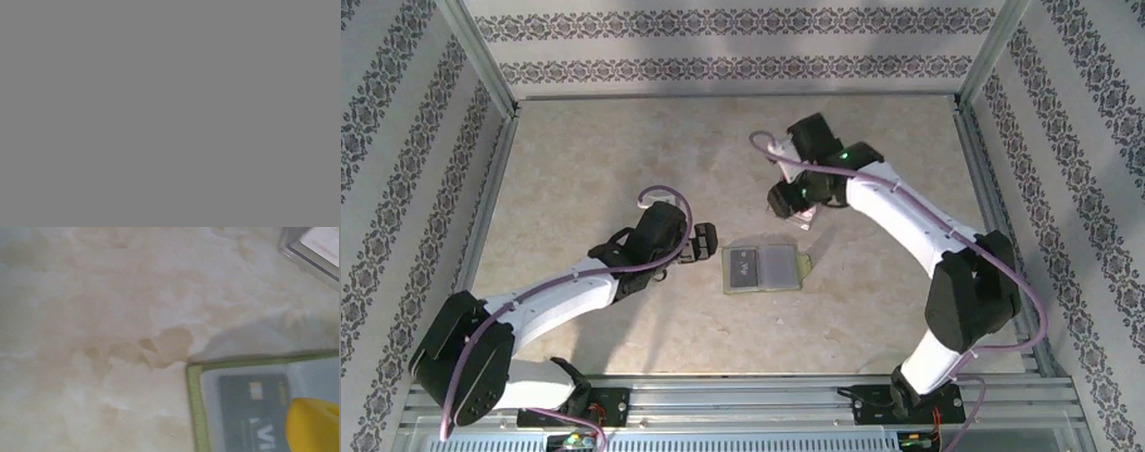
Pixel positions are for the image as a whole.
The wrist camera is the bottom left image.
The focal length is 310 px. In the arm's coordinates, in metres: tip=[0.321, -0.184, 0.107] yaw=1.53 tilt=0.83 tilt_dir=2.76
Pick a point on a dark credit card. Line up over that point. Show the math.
Dark credit card: at (253, 423)
Going straight down, the gripper lands at: (76, 406)
Offset right in the image ≈ 0.112 m
Offset up in the image ≈ -0.011 m
Image right, in the arm's axes = (cos(yaw), sin(yaw)) = (cos(1.53), sin(1.53)) = (0.041, 0.999)
Image up, in the arm's axes = (-sin(yaw), cos(yaw)) = (-0.999, 0.041)
Move = offset right × image right + offset up × image up = 0.112 × (0.041, 0.999) + (-0.011) × (-0.999, 0.041) = (0.016, 0.111) m
Goal = tip + move = (0.321, -0.184) + (0.016, 0.111) = (0.337, -0.073) m
Distance to move = √(0.016² + 0.111²) = 0.112 m
Lined up before the move (within 0.02 m)? 0.112 ≥ 0.02, so no
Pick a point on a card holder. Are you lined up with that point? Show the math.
Card holder: at (194, 439)
Going straight down, the gripper lands at: (76, 406)
Offset right in the image ≈ 0.075 m
Offset up in the image ≈ -0.021 m
Image right, in the arm's axes = (cos(yaw), sin(yaw)) = (cos(1.53), sin(1.53)) = (0.041, 0.999)
Image up, in the arm's axes = (-sin(yaw), cos(yaw)) = (-0.999, 0.041)
Move = offset right × image right + offset up × image up = 0.075 × (0.041, 0.999) + (-0.021) × (-0.999, 0.041) = (0.024, 0.074) m
Goal = tip + move = (0.321, -0.184) + (0.024, 0.074) = (0.345, -0.110) m
Distance to move = √(0.024² + 0.074²) = 0.078 m
Lined up (within 0.02 m)? 0.078 ≥ 0.02, so no
